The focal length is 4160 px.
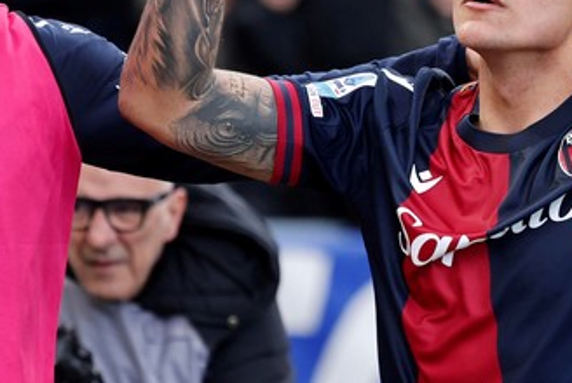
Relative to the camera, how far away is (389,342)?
28.0 ft

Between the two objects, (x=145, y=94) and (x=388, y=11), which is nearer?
(x=145, y=94)

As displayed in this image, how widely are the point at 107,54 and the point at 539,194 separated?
125cm

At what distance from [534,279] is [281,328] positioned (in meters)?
2.68

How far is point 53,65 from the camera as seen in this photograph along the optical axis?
905cm

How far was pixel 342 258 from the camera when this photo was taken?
54.8ft

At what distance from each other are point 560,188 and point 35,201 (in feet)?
3.95

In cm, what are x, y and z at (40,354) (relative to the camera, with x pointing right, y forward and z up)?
(-52, 887, -35)

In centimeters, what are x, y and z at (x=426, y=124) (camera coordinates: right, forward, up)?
(30, 878, 14)

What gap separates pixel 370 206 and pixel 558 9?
577 mm

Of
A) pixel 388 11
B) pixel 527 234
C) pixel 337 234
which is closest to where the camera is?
pixel 527 234

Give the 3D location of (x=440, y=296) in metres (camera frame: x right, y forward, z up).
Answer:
(0.31, 8.33, -0.21)

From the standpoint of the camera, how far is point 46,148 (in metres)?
8.88

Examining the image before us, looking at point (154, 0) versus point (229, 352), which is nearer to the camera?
point (154, 0)

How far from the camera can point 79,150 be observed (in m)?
9.06

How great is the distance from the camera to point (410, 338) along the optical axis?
8.40 m

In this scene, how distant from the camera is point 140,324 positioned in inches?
418

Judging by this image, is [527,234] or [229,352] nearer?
[527,234]

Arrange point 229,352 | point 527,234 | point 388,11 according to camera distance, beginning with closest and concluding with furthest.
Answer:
point 527,234, point 229,352, point 388,11

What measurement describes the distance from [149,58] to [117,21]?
1125 cm

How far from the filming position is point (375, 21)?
2064 cm

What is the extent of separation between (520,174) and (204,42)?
701mm

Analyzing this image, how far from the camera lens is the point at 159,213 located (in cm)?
1043
